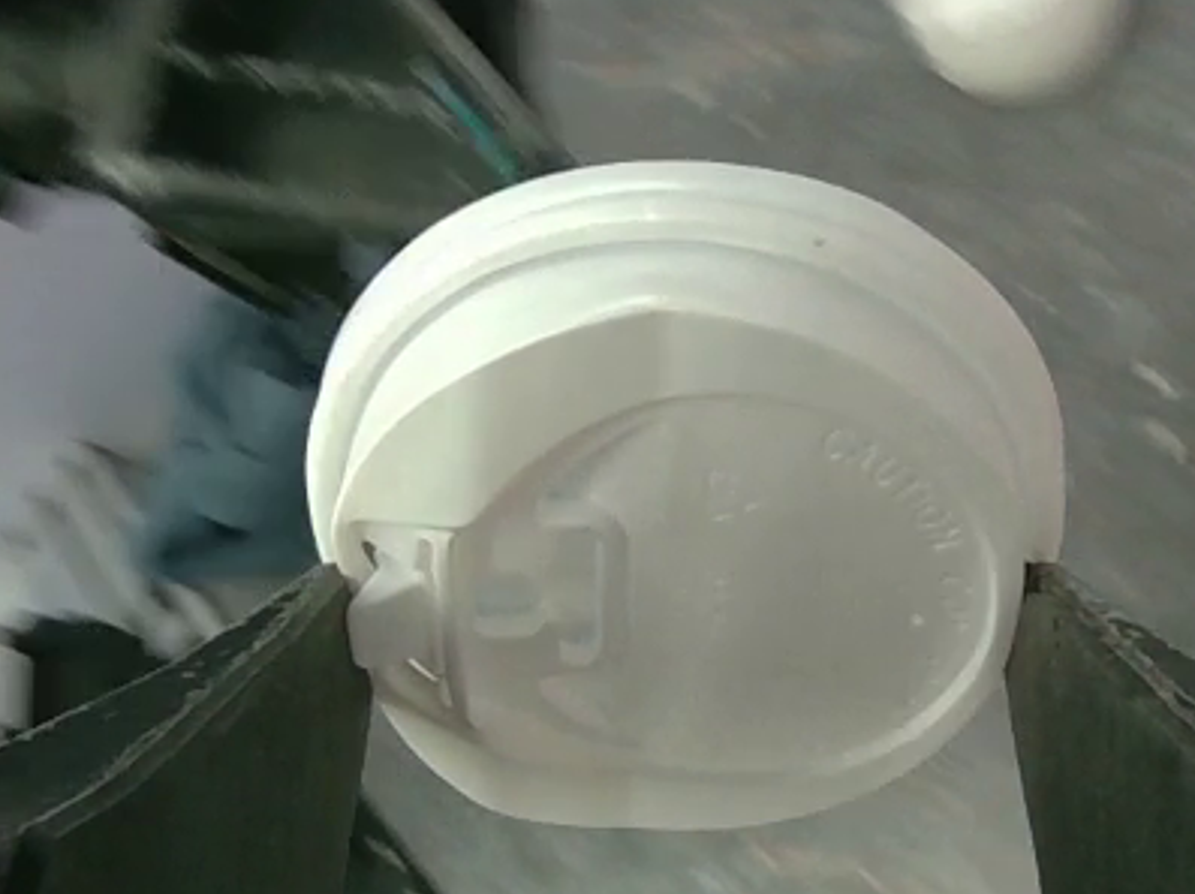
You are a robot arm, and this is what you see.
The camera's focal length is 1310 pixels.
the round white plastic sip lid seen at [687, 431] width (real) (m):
0.08
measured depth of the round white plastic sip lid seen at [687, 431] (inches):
5
